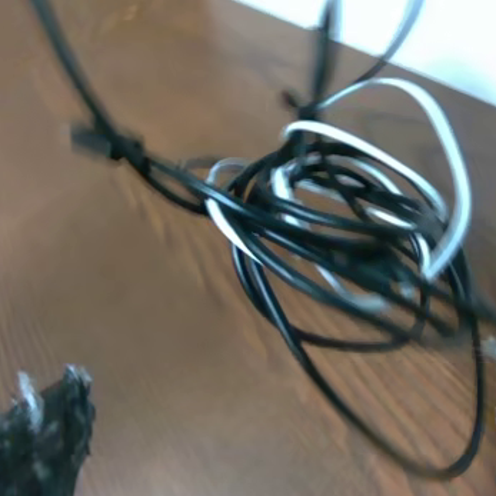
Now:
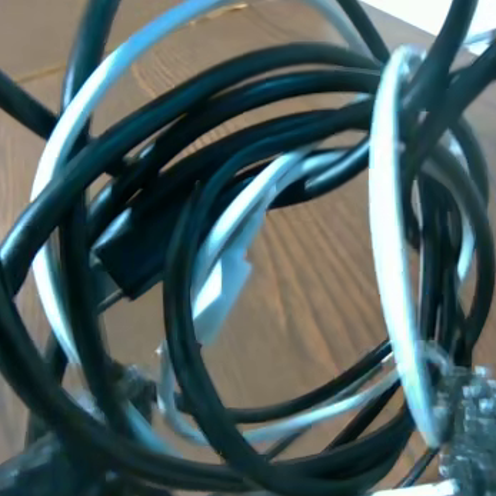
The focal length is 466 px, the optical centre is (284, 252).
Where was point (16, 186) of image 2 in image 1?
out of view
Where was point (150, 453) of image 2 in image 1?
on the gripper
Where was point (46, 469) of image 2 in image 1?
on the gripper
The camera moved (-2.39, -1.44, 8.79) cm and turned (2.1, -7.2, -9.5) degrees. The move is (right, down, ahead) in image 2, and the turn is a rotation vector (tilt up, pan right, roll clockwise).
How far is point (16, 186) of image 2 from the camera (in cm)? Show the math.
In image 1: out of view, so can't triangulate
Estimated depth ≈ 48.1 cm
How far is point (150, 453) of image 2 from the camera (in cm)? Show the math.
In image 1: it moves with the camera, so can't triangulate
Estimated depth ≈ 8.8 cm
